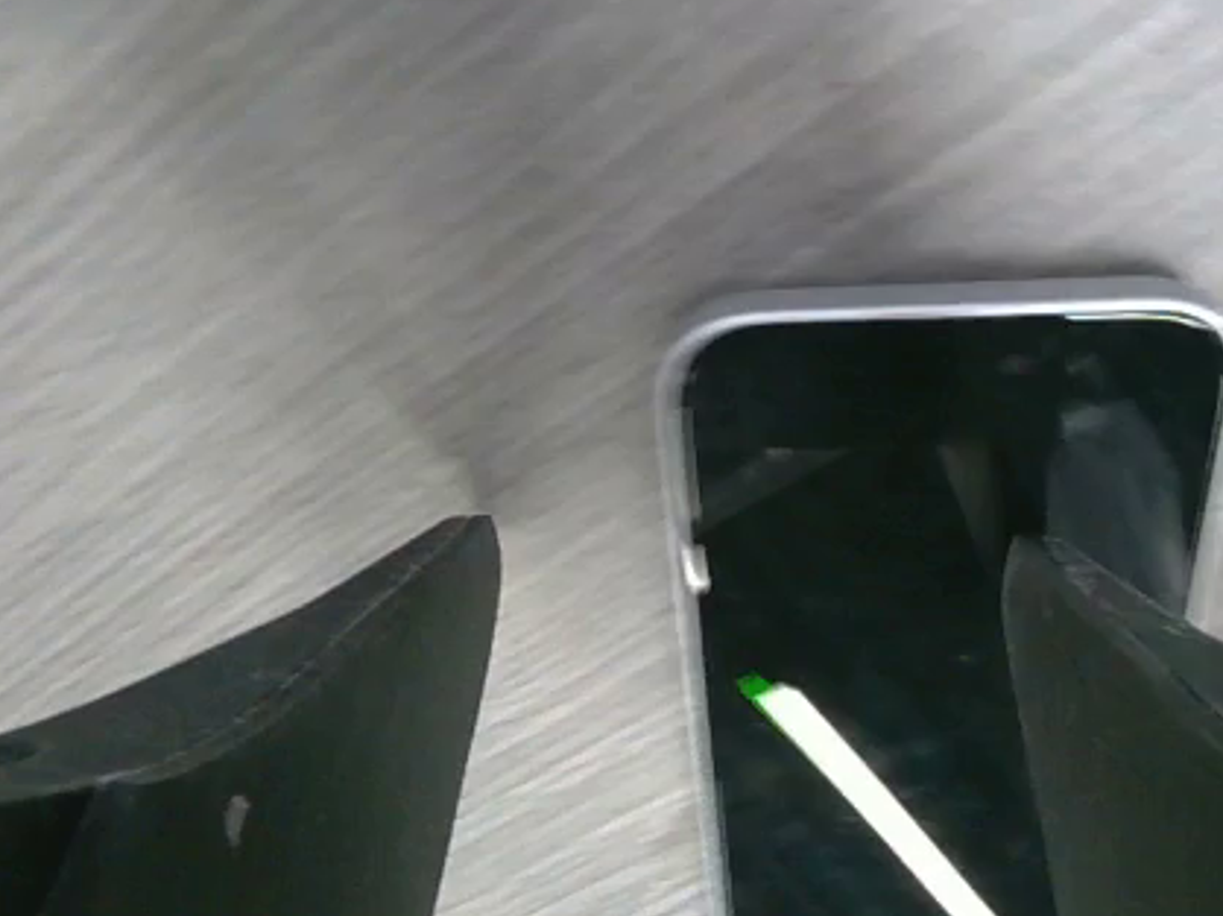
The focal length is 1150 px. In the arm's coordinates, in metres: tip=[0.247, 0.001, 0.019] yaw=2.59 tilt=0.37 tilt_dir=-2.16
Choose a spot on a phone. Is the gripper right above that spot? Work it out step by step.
Phone: at (867, 437)
Where the gripper would land: (743, 543)
Error right in the picture ≈ 0.015 m
Error up in the picture ≈ 0.016 m
Picture right, in the arm's axes = (cos(yaw), sin(yaw)) = (cos(2.59), sin(2.59)) = (-0.852, 0.524)
Picture up, in the arm's axes = (-sin(yaw), cos(yaw)) = (-0.524, -0.852)
Move = error right × picture right + error up × picture up = 0.015 × (-0.852, 0.524) + 0.016 × (-0.524, -0.852) = (-0.021, -0.006) m
New position = tip + move = (0.247, 0.001) + (-0.021, -0.006) = (0.226, -0.005) m
Length of the move = √((-0.021)² + (-0.006)²) = 0.022 m
Lined up (within 0.02 m)? 0.022 ≥ 0.02, so no
